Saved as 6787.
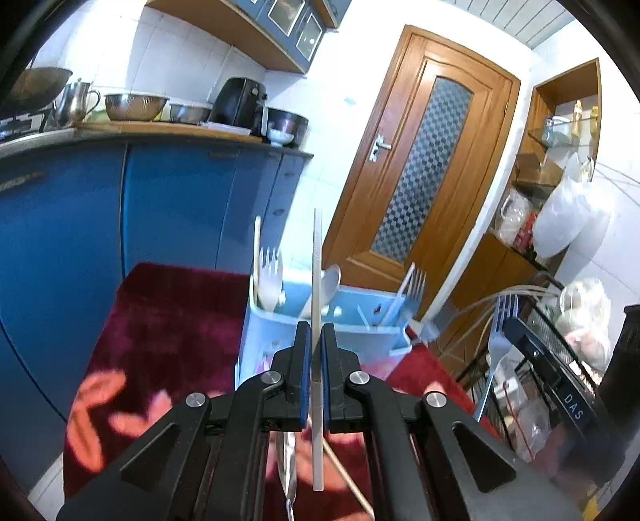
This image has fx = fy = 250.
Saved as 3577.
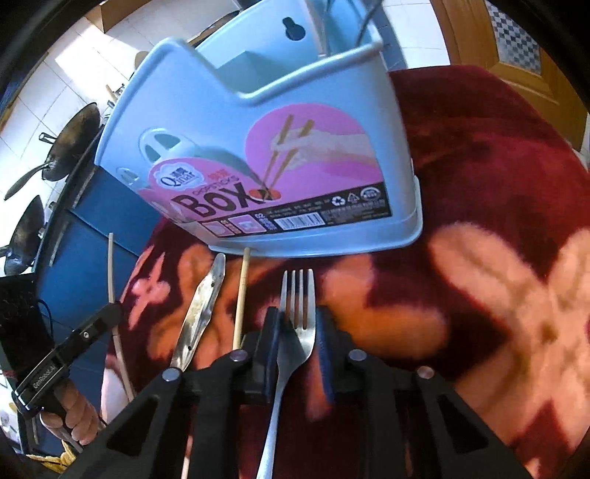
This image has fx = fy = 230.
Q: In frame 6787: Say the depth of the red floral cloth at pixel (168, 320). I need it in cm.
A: 30.2
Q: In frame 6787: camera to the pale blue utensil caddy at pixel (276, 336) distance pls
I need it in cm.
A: 20.1
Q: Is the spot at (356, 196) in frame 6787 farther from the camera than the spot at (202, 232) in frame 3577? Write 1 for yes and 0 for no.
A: 1
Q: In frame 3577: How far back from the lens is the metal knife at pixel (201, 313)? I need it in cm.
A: 15.8
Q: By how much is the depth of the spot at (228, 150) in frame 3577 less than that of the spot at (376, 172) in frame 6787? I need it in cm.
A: 132.8
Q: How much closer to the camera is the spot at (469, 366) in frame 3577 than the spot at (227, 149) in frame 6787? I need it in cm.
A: 63.1
